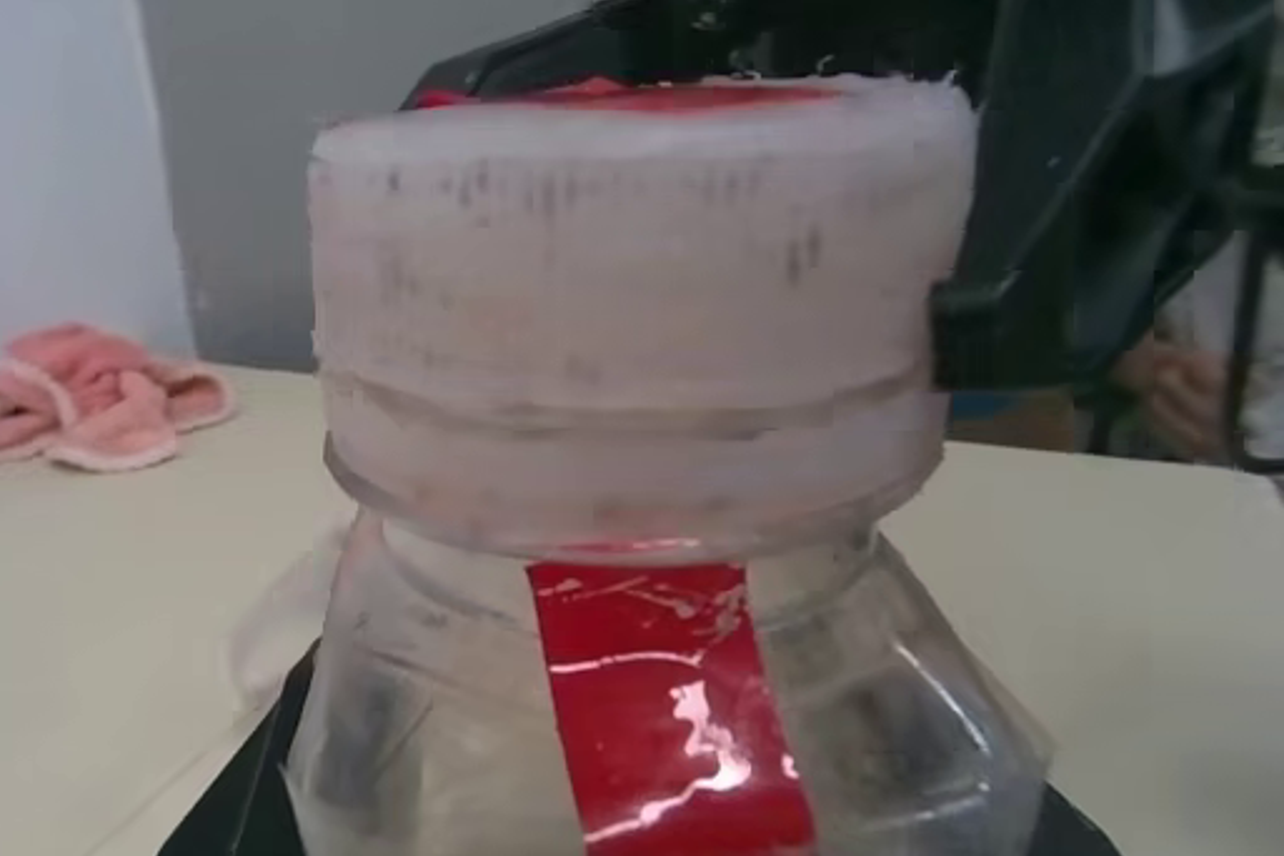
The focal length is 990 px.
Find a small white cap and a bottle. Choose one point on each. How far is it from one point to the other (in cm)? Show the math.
Small white cap: pixel (616, 324), depth ≈ 5.4 cm
Bottle: pixel (667, 794), depth ≈ 5.4 cm
Gap across the image ≈ 2.6 cm
Depth gap = 5.4 - 5.4 = 0.0 cm
Straight-line distance = sqrt(gap across the image^2 + depth gap^2) = sqrt(2.6^2 + 0.0^2) = 2.6 cm
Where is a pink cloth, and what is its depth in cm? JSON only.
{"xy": [81, 399], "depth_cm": 63.0}
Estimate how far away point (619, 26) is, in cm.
12.5
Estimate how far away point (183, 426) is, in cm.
65.9
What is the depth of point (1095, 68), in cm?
6.9
